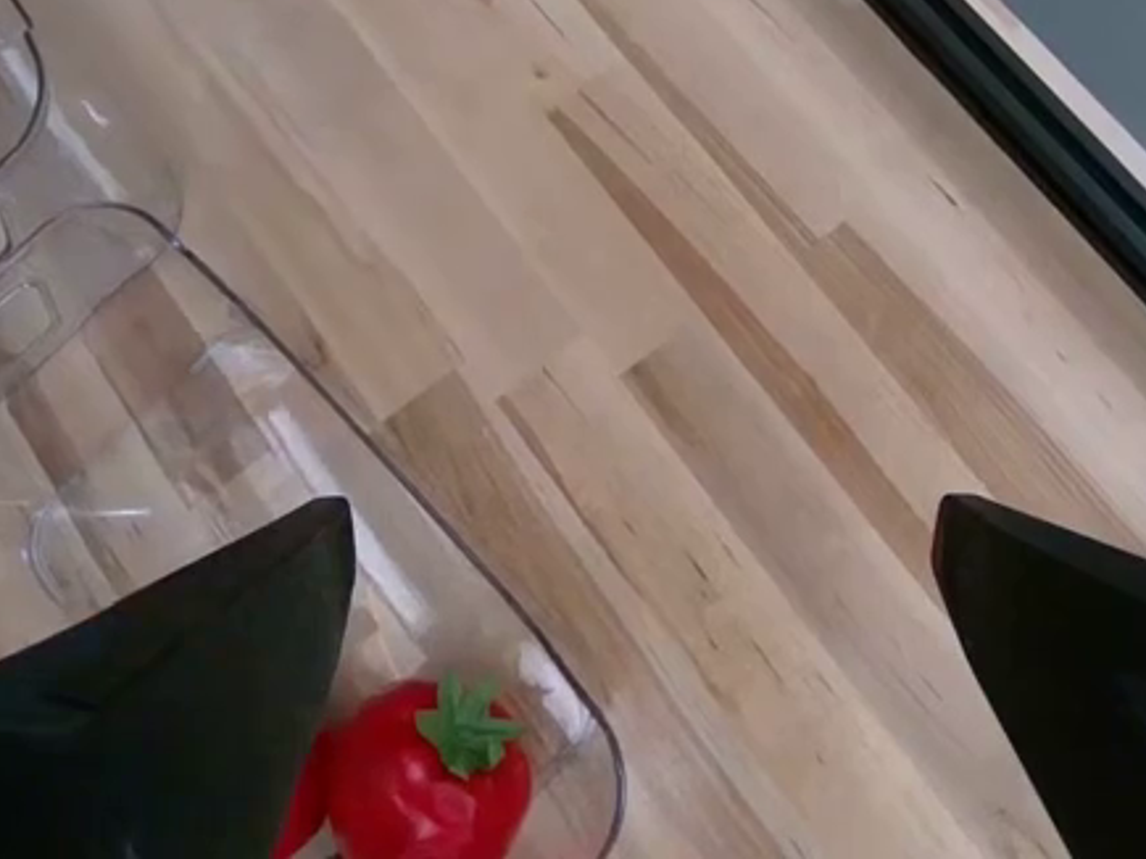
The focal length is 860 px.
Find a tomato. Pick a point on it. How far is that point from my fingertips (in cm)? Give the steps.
Where the fingertips would meet: pixel (662, 535), depth ≈ 10.9 cm
Tomato: pixel (433, 783), depth ≈ 27.1 cm
Ahead = object depth - fingertip depth = 27.1 - 10.9 = 16.2 cm
Right of the fingertips ≈ -5.7 cm
Down from the fingertips ≈ 10.7 cm
Distance = sqrt(ahead^2 + right^2 + down^2) = sqrt(16.2^2 + (-5.7)^2 + 10.7^2) = 20.2 cm
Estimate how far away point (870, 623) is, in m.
0.327
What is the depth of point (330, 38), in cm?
39.0
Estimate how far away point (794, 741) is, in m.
0.323
